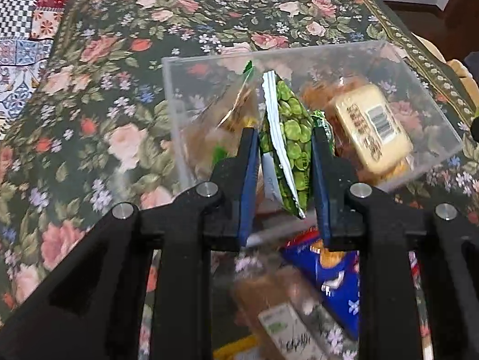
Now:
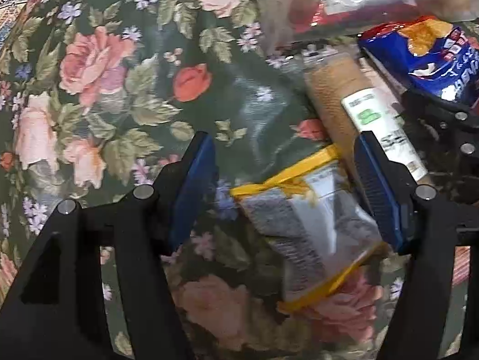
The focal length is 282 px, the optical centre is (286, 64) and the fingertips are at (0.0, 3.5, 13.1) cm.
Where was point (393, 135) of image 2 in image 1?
[296, 339]
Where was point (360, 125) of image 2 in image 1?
[270, 333]
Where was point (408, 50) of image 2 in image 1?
[320, 264]
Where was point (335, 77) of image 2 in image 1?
[255, 294]
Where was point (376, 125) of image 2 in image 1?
[283, 333]
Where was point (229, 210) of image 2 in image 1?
out of view
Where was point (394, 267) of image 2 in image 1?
out of view
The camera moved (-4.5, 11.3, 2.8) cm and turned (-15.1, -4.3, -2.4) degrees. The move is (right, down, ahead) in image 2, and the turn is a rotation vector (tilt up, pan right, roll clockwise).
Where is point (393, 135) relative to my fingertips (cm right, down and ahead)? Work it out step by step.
In image 1: (296, 339)
Lens distortion: too large to triangulate
Estimated depth ≈ 13.6 cm
Right of the camera ≈ 5.6 cm
Down from the camera ≈ 3.6 cm
From the fingertips = (right, down, depth) − fingertips = (5.6, 3.6, 13.6) − (0.0, 3.5, 13.1) = (5.6, 0.1, 0.5) cm
Between the fingers? no
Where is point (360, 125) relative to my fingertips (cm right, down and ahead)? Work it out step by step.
In image 1: (270, 333)
Lens distortion: too large to triangulate
Estimated depth ≈ 14.4 cm
Right of the camera ≈ 4.0 cm
Down from the camera ≈ 3.2 cm
From the fingertips = (right, down, depth) − fingertips = (4.0, 3.2, 14.4) − (0.0, 3.5, 13.1) = (4.0, -0.3, 1.3) cm
Between the fingers? maybe
